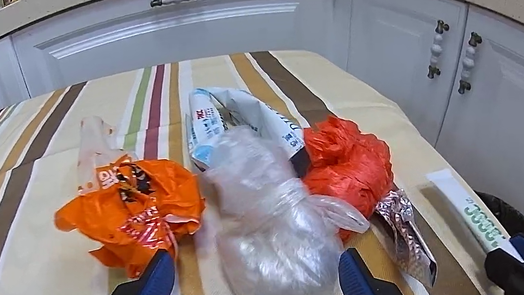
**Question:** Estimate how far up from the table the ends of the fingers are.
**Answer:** 1.9 centimetres.

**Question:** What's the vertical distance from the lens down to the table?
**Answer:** 13.0 centimetres.

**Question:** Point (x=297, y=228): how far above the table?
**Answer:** 3.9 centimetres.

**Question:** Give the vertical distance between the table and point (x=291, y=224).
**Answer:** 4.0 centimetres.

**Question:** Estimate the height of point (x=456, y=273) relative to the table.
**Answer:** 0.0 centimetres.

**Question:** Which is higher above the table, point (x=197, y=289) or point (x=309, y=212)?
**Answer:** Point (x=309, y=212).

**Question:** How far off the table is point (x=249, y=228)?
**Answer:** 3.4 centimetres.

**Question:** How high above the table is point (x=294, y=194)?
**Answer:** 4.4 centimetres.

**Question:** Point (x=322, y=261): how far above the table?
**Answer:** 3.2 centimetres.

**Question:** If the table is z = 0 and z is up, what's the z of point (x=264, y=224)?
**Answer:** 3.7 centimetres.

